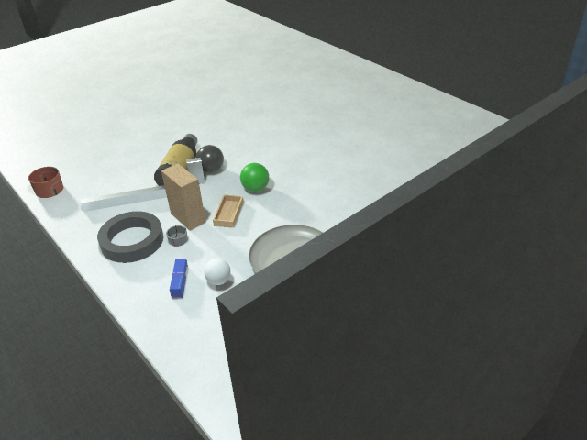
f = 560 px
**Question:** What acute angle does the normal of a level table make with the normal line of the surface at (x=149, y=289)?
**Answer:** 0 deg

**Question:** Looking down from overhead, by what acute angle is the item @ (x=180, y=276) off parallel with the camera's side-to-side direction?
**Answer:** 89 deg

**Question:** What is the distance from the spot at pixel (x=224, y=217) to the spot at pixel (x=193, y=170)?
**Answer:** 5.2 inches

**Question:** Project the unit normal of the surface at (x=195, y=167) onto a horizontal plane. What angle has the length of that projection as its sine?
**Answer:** 90 deg

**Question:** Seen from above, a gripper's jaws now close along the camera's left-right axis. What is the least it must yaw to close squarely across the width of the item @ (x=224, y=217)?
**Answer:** 11 deg

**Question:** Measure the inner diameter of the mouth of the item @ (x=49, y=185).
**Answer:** 2.1 inches

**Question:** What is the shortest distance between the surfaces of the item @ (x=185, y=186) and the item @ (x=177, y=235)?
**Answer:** 0.5 inches

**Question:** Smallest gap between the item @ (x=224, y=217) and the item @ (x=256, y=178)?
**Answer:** 0.7 inches

